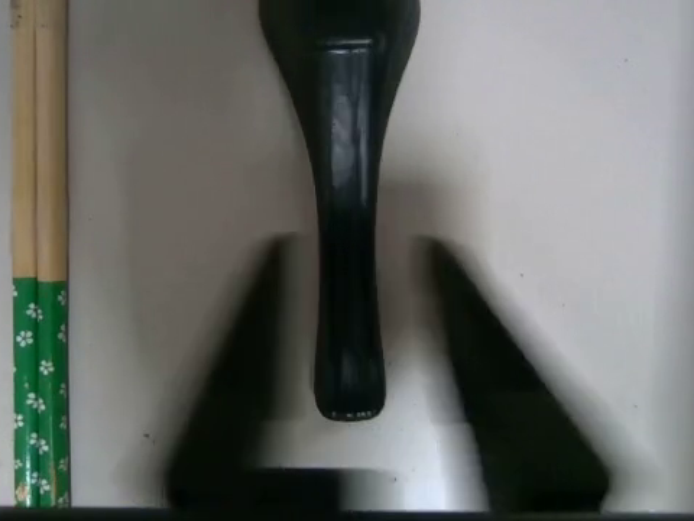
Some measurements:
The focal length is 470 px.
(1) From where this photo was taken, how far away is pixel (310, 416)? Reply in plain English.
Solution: Roughly 15.5 centimetres.
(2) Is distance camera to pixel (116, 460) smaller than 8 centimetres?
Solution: No.
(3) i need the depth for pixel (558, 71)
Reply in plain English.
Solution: It's about 15.8 centimetres away.
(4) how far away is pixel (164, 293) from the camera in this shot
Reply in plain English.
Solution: Somewhere near 15.3 centimetres.
